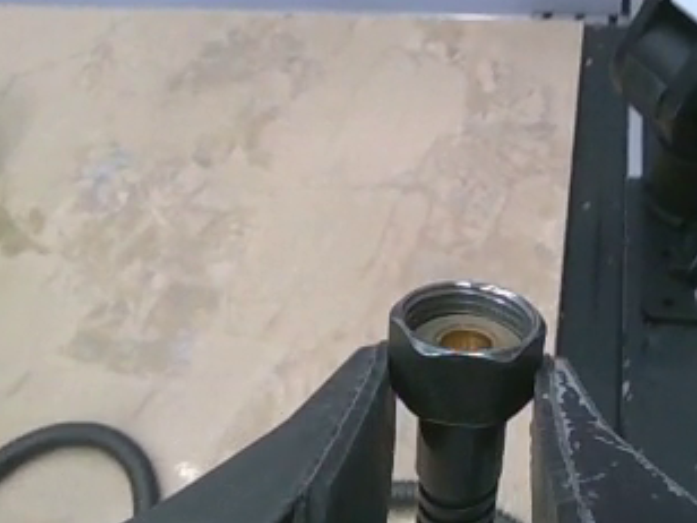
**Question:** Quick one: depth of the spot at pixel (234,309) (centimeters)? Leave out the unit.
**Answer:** 57.4

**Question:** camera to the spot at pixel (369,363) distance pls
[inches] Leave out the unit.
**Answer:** 5.4

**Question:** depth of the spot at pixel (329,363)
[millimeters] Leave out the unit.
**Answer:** 531

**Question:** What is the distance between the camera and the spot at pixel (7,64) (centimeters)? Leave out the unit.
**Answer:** 81.0

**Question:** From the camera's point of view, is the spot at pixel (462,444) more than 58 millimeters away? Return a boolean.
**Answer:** true

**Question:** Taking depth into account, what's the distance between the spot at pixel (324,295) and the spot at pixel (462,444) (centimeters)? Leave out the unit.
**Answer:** 43.3

